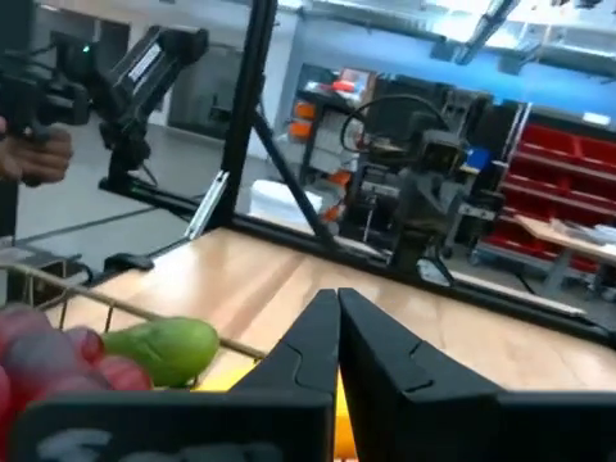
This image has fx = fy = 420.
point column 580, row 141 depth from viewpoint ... 380 cm
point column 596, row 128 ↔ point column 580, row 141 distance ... 47 cm
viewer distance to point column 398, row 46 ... 441 cm
